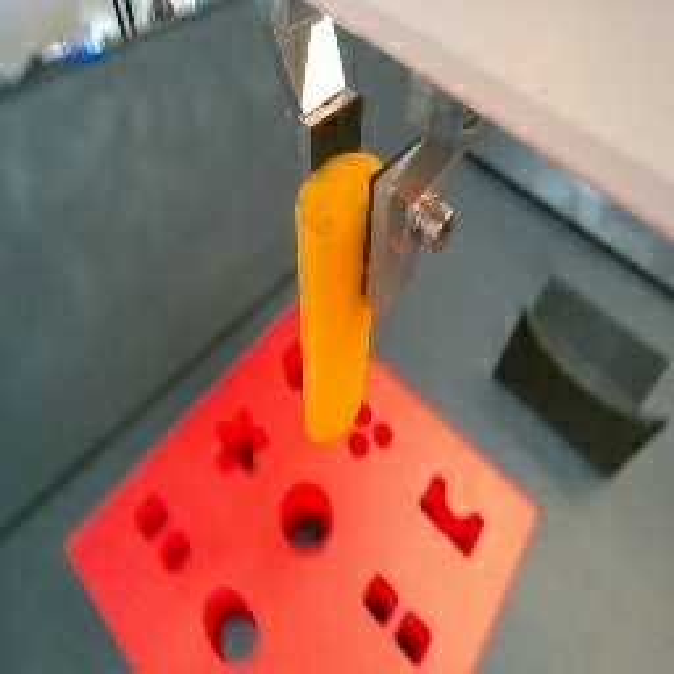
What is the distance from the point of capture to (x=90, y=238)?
0.340 meters

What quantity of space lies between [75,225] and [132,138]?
7.5cm

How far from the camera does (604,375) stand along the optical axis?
1.326ft

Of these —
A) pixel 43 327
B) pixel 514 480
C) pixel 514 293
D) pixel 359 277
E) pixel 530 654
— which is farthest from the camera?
pixel 514 293

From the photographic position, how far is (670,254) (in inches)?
18.38

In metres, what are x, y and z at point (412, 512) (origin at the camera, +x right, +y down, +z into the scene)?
(0.058, 0.090, 0.287)

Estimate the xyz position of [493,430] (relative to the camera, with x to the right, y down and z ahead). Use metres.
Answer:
(0.152, 0.063, 0.379)

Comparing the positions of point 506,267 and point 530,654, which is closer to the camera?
point 530,654

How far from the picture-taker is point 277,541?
0.899 feet

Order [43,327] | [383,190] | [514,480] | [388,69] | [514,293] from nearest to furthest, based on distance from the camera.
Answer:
[383,190] → [43,327] → [514,480] → [514,293] → [388,69]

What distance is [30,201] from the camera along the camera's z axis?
0.316 metres

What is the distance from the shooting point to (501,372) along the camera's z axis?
15.59 inches

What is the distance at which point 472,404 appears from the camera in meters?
0.391

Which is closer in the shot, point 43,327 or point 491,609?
point 491,609

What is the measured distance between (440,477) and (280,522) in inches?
4.65

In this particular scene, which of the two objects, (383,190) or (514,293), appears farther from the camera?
(514,293)

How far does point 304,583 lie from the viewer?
26.3 centimetres

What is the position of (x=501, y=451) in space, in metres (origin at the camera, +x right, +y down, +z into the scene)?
(0.155, 0.075, 0.369)

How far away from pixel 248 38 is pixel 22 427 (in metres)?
0.335

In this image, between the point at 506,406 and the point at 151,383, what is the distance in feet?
1.087

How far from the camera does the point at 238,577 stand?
0.262 meters

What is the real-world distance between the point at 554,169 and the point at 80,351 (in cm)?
55.8

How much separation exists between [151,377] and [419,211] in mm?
326
